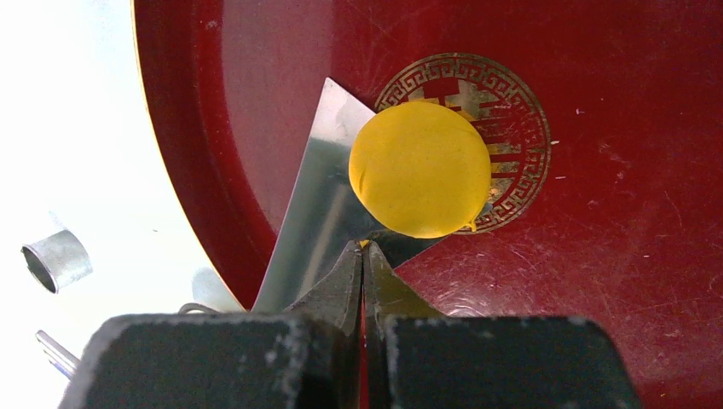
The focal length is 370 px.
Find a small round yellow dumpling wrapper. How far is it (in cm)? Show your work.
Position in the image: (420, 174)
Endpoints: (352, 146), (488, 192)
Span in pixels = sqrt((488 - 352)^2 + (192 - 146)^2) = 144 px
Actual span ≈ 5.0 cm
Depth = focal length * actual span / span in pixels = 370 * 5.0 / 144 = 12.8 cm
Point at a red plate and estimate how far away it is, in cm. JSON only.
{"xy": [606, 255], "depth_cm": 12.7}
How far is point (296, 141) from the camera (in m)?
0.177
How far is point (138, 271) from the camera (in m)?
0.333
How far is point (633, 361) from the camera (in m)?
0.137
